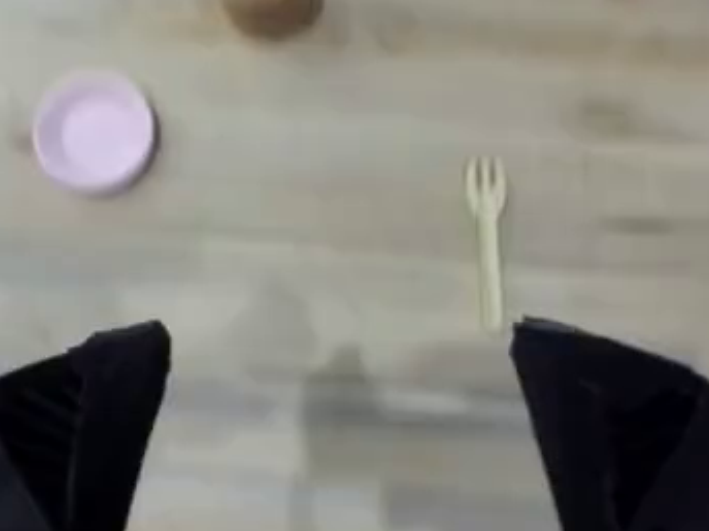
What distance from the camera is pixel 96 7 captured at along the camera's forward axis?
51.6 centimetres

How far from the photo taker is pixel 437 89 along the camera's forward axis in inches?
19.90

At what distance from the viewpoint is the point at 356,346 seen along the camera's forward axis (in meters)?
0.480

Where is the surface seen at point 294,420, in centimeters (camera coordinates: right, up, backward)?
(-3.8, -9.8, -47.4)

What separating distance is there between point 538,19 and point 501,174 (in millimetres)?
111

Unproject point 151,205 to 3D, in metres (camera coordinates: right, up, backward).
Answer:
(-0.133, 0.039, -0.494)

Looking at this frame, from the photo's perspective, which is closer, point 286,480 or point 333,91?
point 286,480

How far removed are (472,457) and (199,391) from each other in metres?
0.176

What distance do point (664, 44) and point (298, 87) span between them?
0.244 meters

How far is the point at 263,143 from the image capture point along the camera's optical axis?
1.641 feet

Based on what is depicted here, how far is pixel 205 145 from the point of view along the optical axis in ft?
1.641

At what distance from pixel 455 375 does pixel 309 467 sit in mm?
109

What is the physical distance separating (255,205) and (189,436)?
0.154 meters

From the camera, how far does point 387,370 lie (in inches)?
18.80

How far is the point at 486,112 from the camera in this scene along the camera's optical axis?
0.503 m

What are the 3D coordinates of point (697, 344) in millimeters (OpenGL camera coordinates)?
(215, -50, -479)

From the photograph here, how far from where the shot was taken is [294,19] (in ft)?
1.621

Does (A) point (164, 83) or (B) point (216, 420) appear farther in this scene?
(A) point (164, 83)

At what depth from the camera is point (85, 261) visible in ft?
1.603

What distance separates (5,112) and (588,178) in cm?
38.8
